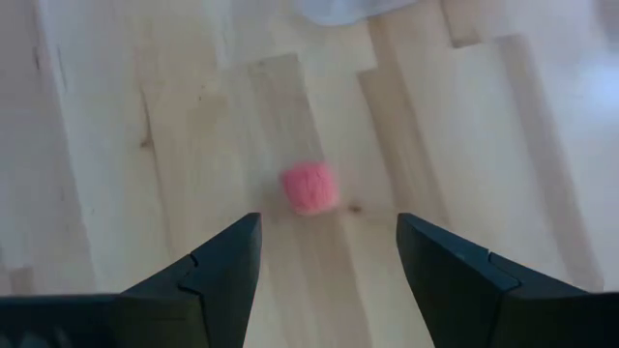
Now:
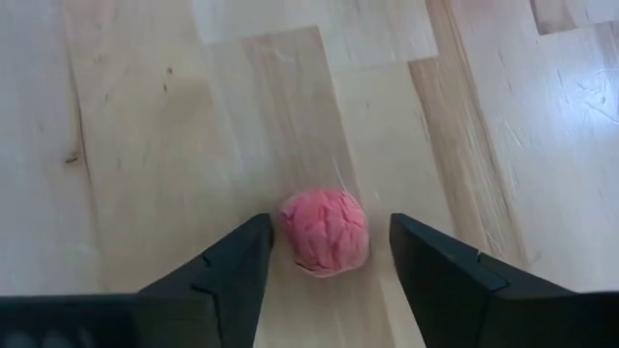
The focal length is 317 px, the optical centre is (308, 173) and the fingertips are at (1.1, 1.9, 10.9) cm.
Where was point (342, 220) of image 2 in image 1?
[316, 177]
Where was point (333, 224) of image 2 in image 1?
[311, 181]
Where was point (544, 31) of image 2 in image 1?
[456, 45]
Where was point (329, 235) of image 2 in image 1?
[309, 188]
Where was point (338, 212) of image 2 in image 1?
[310, 174]
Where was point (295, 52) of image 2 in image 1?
[281, 71]
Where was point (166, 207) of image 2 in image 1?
[203, 176]
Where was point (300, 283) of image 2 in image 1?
[292, 220]
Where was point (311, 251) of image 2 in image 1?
[298, 199]
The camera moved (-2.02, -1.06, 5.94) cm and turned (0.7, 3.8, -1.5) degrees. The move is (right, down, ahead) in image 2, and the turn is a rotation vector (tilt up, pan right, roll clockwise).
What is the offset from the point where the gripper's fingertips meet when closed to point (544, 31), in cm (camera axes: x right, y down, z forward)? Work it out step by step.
Match in image 1: (456, 45)
Lens distortion: small
Without the rotation = (456, 45) rotated by (-0.7, -3.8, 1.5) degrees = (434, 57)
Parallax in x = 434 - 544 = -110 px
Pixels from centre = 434 - 308 = 126 px
Depth = (focal length × move right - pixels from centre × move ahead) / parallax = (317 × (-2.02) - 126 × 5.94) / (-110) = (-640.34 - 748.44) / (-110) = -1388.78 / (-110) = 12.6 cm
Right of the camera ≈ 9.5 cm
Down from the camera ≈ -5.8 cm
Offset = (right, down, depth) - fingertips = (9.5, -5.8, 12.6) - (1.1, 1.9, 10.9) = (8.4, -7.7, 1.7) cm
Between the fingers? no
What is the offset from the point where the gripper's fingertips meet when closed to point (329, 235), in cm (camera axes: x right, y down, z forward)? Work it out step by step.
Match in image 1: (309, 188)
Lens distortion: small
Without the rotation = (309, 188) rotated by (-0.7, -3.8, 1.5) degrees = (287, 192)
Parallax in y = 192 - 235 = -43 px
Pixels from centre = 192 - 173 = 19 px
Depth = (focal length × move down - pixels from centre × move ahead) / parallax = (317 × (-1.06) - 19 × 5.94) / (-43) = (-336.02 - 112.86) / (-43) = -448.88 / (-43) = 10.4 cm
Right of the camera = (x - centre x) × depth / focal length = (329 - 308) × 10.4 / 317 = 0.7 cm
Down from the camera = (y - centre y) × depth / focal length = (235 - 173) × 10.4 / 317 = 2.0 cm
Offset = (right, down, depth) - fingertips = (0.7, 2.0, 10.4) - (1.1, 1.9, 10.9) = (-0.4, 0.1, -0.5) cm
Between the fingers? yes
